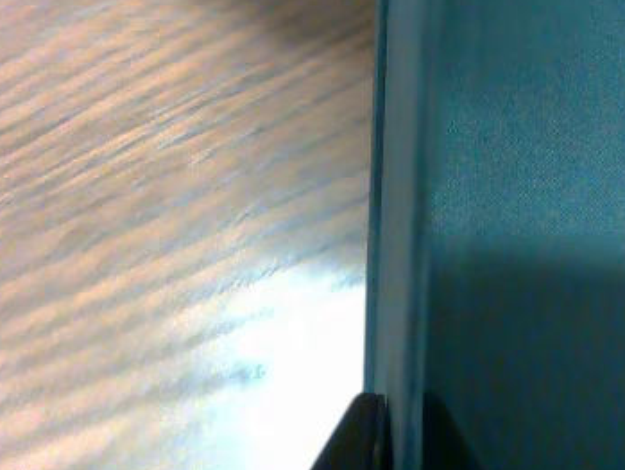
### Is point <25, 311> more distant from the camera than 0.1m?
Yes

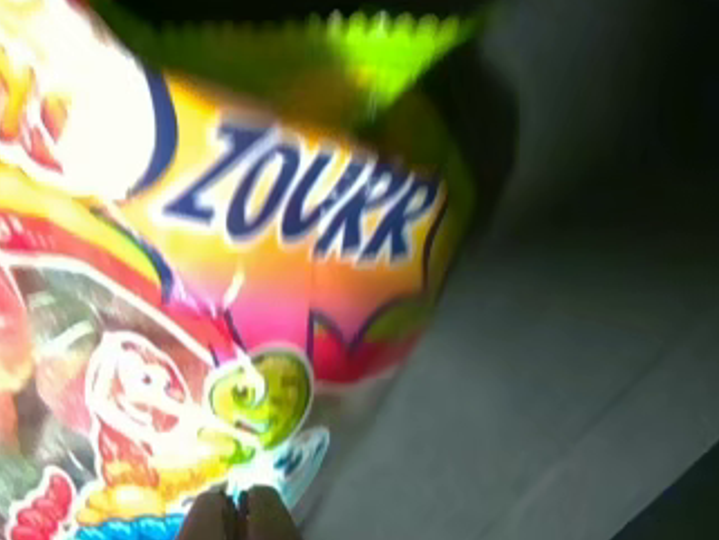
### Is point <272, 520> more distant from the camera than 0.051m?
Yes

